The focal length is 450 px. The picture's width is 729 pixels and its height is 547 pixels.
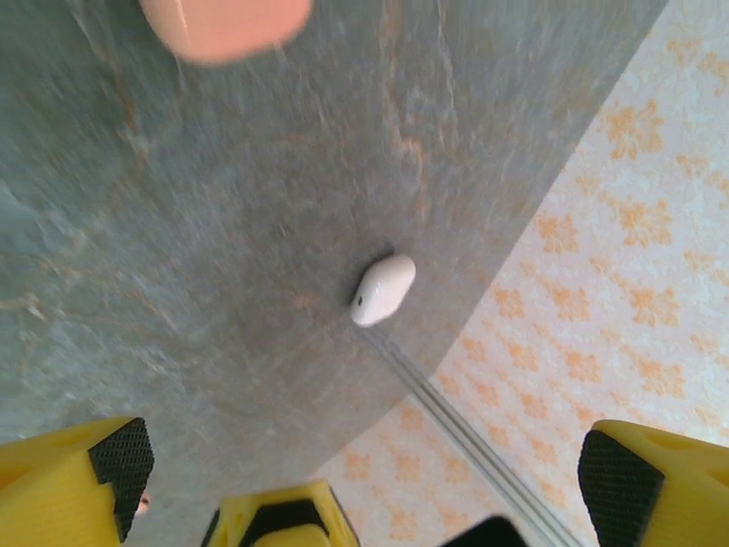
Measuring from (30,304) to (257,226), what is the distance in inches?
3.53

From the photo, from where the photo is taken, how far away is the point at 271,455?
1.599 feet

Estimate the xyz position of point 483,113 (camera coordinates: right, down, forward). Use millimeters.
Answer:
(75, -97, 269)

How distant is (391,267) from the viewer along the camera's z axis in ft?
1.016

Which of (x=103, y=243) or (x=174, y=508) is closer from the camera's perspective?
(x=103, y=243)

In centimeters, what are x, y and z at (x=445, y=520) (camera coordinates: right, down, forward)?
(15.3, 43.3, 78.5)

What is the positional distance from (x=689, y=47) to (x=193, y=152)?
39.9 centimetres

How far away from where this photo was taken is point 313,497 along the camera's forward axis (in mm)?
105

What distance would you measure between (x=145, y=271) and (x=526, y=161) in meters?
0.321

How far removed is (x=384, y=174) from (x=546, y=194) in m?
0.323

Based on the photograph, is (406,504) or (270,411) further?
(406,504)

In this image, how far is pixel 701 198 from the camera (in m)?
0.393

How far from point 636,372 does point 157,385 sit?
1.728ft

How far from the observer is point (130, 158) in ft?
0.451

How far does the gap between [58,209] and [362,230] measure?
16.6 cm

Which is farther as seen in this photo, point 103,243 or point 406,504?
point 406,504

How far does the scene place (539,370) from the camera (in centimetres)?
65.2

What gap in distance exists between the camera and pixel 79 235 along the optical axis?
5.67 inches

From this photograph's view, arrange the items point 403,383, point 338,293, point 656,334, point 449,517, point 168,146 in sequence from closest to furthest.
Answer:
1. point 168,146
2. point 338,293
3. point 656,334
4. point 403,383
5. point 449,517

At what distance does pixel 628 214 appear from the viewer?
0.448 m

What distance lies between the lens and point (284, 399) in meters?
0.387

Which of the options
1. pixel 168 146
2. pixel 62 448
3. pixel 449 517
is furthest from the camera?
pixel 449 517

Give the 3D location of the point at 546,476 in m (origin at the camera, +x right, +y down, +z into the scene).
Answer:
(0.318, 0.343, 0.754)
